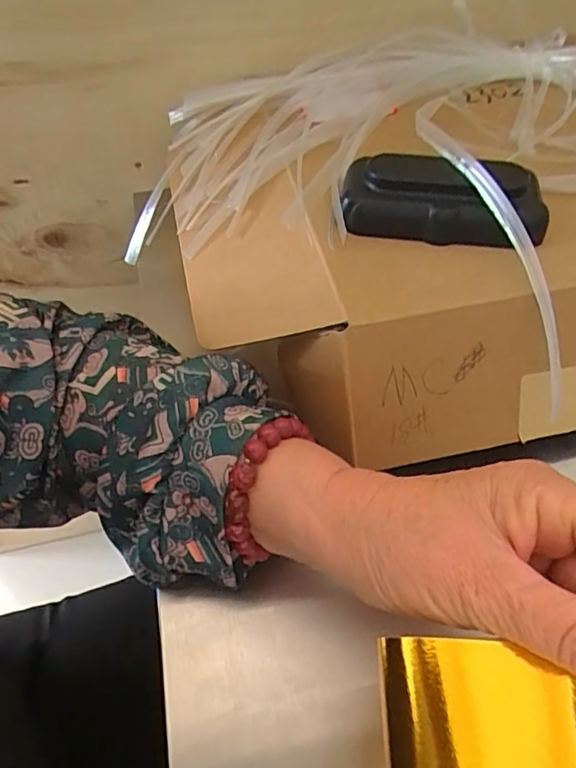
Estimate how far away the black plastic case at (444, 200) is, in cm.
29.8
